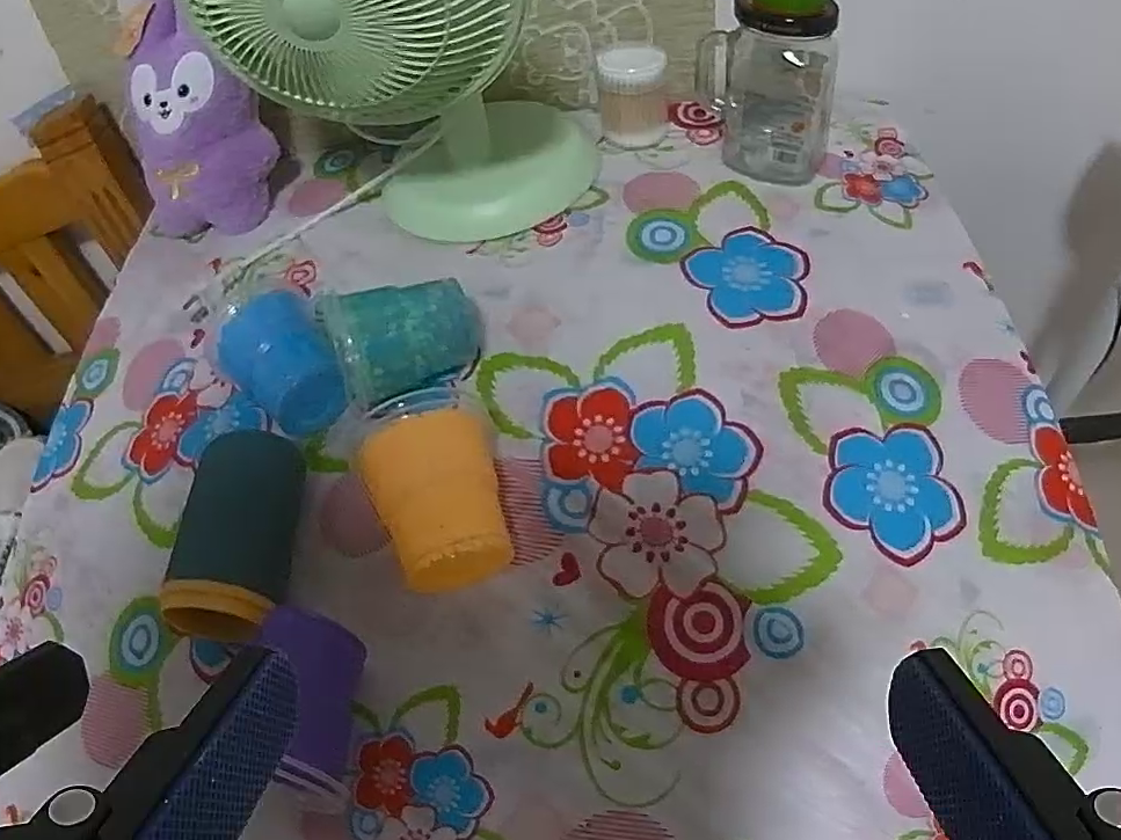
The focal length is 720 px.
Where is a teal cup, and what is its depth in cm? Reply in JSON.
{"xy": [400, 341], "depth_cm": 38.4}
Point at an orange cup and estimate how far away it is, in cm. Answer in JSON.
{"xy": [426, 455], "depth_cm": 32.6}
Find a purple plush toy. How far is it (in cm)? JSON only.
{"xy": [206, 152], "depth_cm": 48.3}
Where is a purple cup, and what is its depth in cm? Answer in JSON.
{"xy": [322, 654], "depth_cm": 28.8}
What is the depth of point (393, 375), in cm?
39.1
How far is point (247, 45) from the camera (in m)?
0.33
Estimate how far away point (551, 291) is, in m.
0.46
